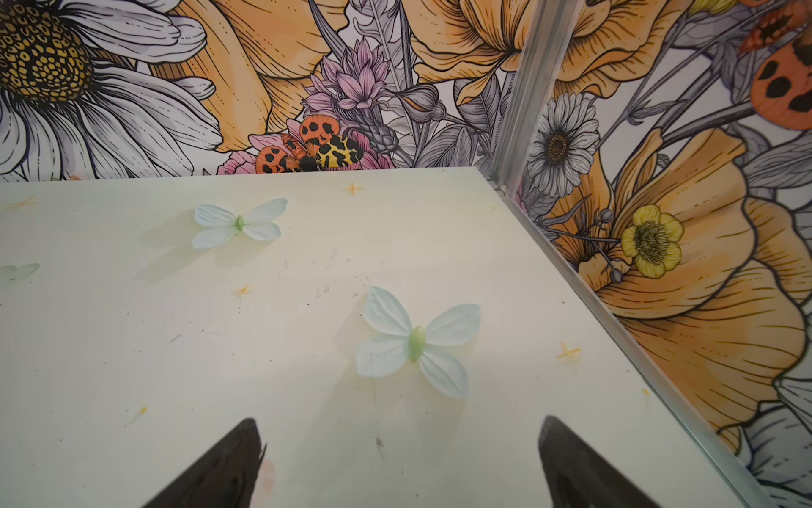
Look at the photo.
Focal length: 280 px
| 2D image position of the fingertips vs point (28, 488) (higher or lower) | higher |
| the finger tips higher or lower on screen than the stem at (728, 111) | lower |
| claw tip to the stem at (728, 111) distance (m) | 0.315 |
